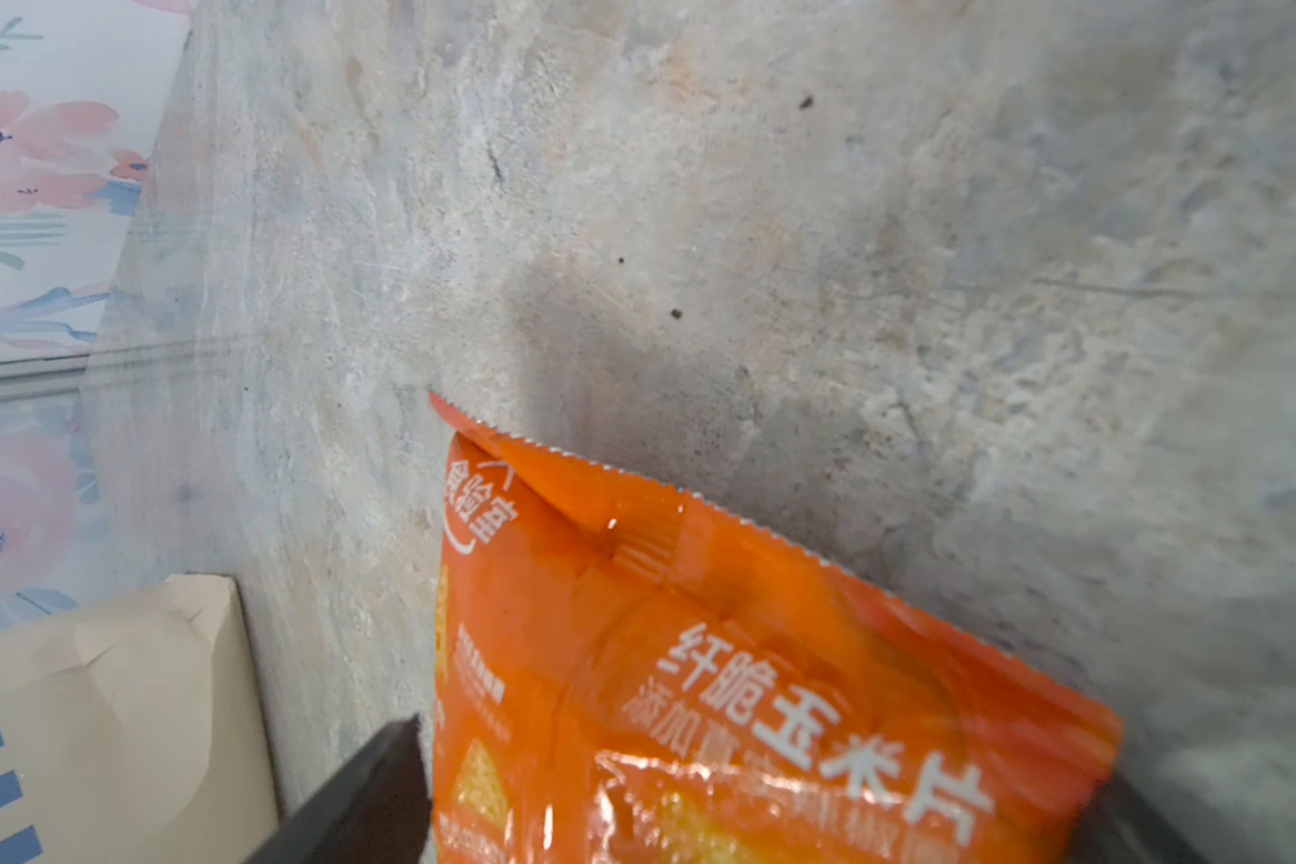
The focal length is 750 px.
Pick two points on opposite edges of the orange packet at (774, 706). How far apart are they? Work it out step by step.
Physical span ≈ 9.2 cm
Opposite edges: (436, 702), (1109, 710)
Apparent span = √((1109 - 436)² + (710 - 702)²) = 673 px
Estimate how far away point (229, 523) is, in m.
0.38
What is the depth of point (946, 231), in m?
0.10
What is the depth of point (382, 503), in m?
0.24
